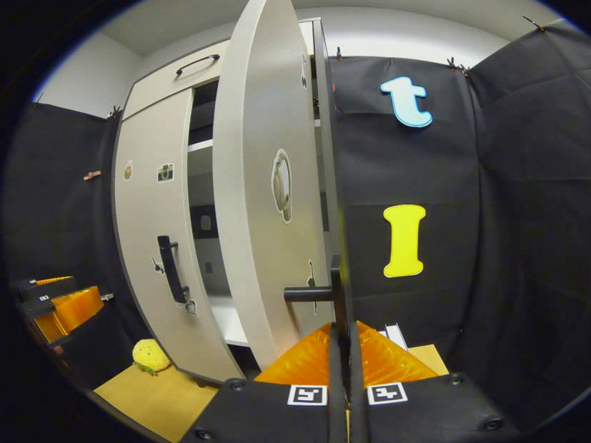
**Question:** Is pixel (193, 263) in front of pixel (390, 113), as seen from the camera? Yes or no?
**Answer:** Yes.

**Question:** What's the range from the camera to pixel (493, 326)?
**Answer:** 28.0 centimetres.

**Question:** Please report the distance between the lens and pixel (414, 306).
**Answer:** 38.7 centimetres.

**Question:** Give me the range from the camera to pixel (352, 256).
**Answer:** 39.2 centimetres.

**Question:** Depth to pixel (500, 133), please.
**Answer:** 25.2 centimetres.

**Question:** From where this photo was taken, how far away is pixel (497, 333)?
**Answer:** 26.3 centimetres.

